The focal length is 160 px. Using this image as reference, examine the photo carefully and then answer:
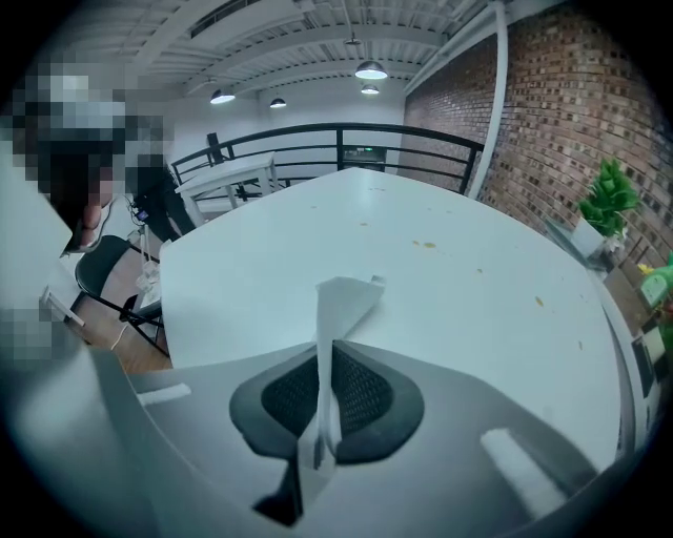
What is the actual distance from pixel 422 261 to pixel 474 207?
0.892 ft

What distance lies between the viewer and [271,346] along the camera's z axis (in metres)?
0.107

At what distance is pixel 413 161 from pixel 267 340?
4774mm

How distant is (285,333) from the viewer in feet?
0.374

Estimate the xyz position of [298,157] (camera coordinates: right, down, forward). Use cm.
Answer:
(-96.8, -275.2, 375.0)

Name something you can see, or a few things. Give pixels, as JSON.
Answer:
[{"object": "tissue", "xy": [343, 305]}]

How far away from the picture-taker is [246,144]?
3.462 metres

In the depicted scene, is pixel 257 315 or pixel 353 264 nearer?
pixel 257 315

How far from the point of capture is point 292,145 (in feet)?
12.288

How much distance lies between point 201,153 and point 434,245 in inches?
115.72

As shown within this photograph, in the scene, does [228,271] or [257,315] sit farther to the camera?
[228,271]

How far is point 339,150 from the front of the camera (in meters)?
1.433

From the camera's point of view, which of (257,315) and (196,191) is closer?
(257,315)

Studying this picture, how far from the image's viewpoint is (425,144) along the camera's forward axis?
2.683 meters

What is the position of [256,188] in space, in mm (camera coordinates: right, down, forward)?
(-1365, -1246, 2467)

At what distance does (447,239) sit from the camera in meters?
0.194

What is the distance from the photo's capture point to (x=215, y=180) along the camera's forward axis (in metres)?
0.702

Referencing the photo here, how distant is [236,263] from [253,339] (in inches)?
4.09
